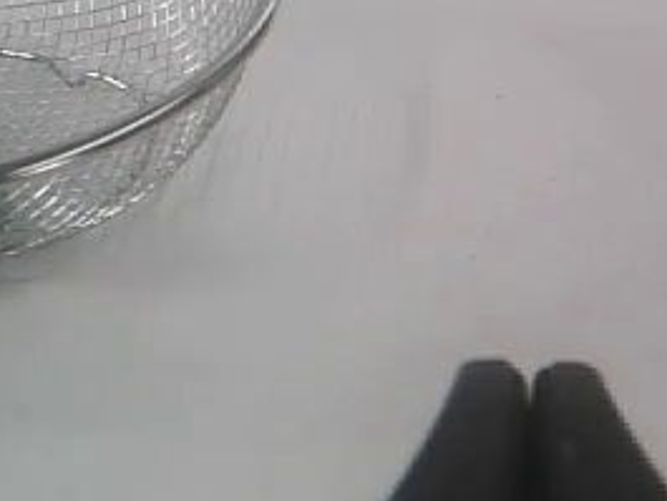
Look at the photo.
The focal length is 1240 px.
**quick check: the basket at (x=230, y=56) or the point at (x=371, y=61) closer to cam?**
The basket at (x=230, y=56).

**Estimate the distance between the camera and the point at (x=383, y=86). Answer in cm.**
44.9 centimeters.

**Is it the point at (x=318, y=134) or the point at (x=91, y=356) that's farther from the camera?**
The point at (x=318, y=134).

**Depth-wise, the point at (x=74, y=479) or the point at (x=446, y=446): which comes first?**
The point at (x=446, y=446).

**Please tell me the depth of the point at (x=300, y=268) as seen from the camera. Answer in cm.**
37.8 centimeters.

